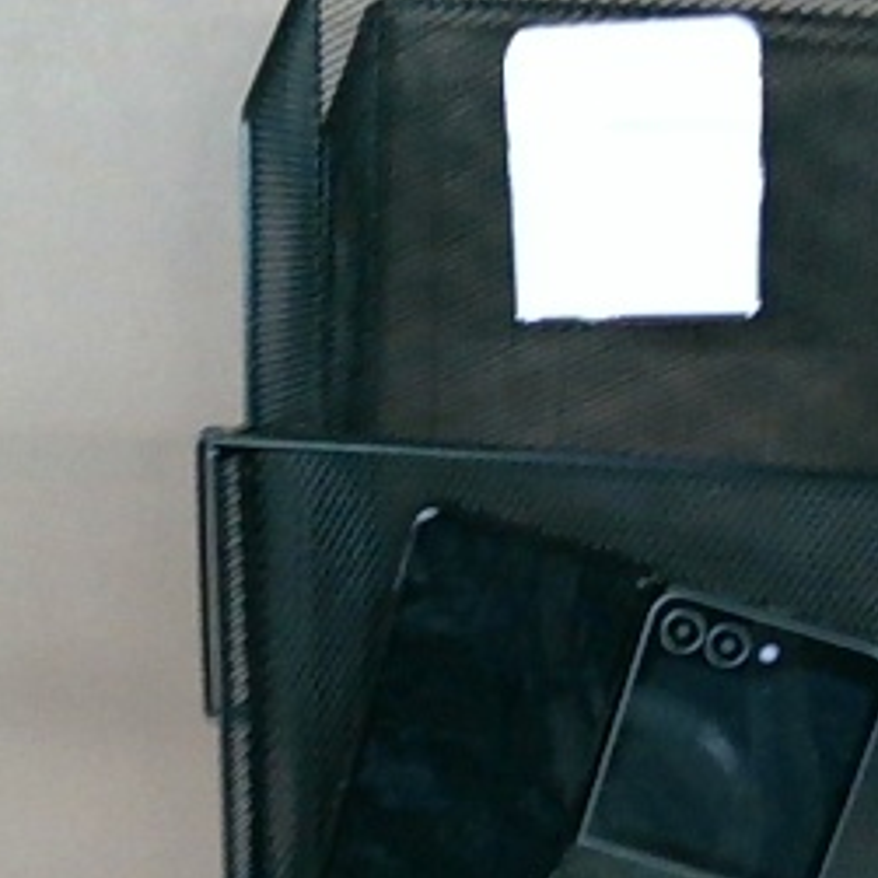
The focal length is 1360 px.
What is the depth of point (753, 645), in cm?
38.3
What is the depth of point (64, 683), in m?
0.561
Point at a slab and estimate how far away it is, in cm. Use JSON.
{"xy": [449, 806], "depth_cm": 41.0}
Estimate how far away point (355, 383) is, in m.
0.493
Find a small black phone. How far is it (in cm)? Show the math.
Location: (739, 750)
Edge pixels: (701, 871), (778, 624)
Apparent size = sqrt((778 - 701)^2 + (871 - 624)^2) = 259 px
Actual size ≈ 7.8 cm
Depth = focal length * actual size / apparent size = 1360 * 7.8 / 259 = 41.0 cm
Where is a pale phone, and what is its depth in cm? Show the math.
Location: (631, 169)
Edge pixels: (631, 20), (640, 321)
Apparent size = sqrt((640 - 631)^2 + (321 - 20)^2) = 301 px
Actual size ≈ 8.5 cm
Depth = focal length * actual size / apparent size = 1360 * 8.5 / 301 = 38.4 cm
